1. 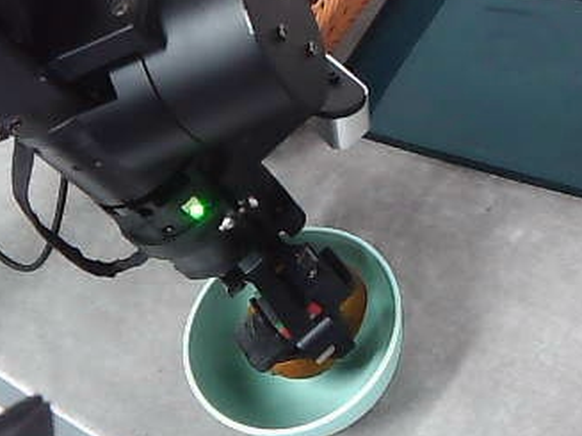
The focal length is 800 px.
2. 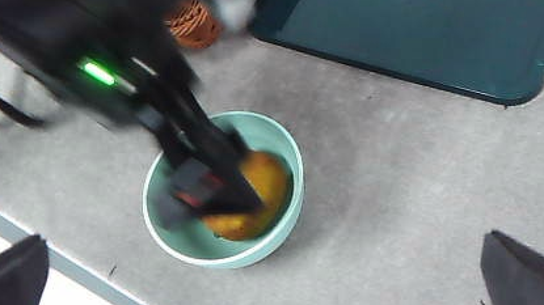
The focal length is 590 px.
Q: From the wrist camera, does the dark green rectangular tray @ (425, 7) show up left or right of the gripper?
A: Right
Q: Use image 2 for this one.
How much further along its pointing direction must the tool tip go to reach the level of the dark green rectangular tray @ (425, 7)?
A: 40.9 cm
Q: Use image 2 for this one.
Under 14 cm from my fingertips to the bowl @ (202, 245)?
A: No
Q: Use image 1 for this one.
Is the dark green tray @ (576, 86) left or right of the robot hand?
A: Right
